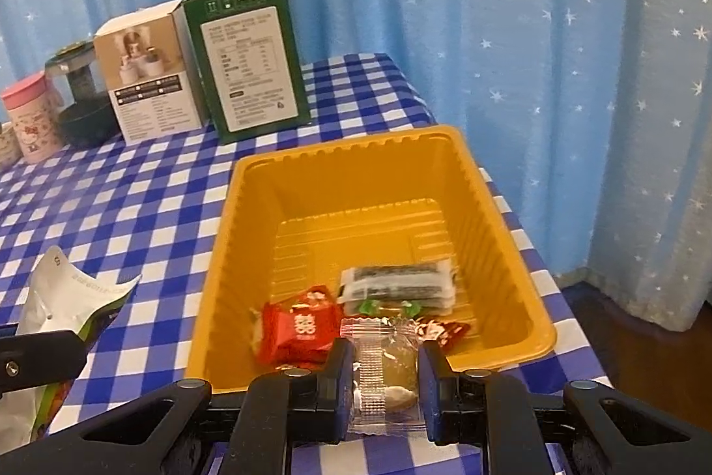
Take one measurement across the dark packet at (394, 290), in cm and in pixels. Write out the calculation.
True size ≈ 8.6 cm
Edges: (338, 295), (454, 285)
Size in pixels = √((454 − 338)² + (295 − 285)²) = 116 px
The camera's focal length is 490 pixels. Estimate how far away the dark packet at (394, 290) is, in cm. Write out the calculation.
Depth = focal length × true size ÷ size in pixels = 490 × 8.6 ÷ 116 = 36.3 cm
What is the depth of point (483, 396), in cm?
9.2
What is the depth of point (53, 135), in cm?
69.3
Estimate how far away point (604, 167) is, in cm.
104.1
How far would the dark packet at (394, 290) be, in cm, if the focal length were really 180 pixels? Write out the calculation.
Depth = focal length × true size ÷ size in pixels = 180 × 8.6 ÷ 116 = 13.3 cm
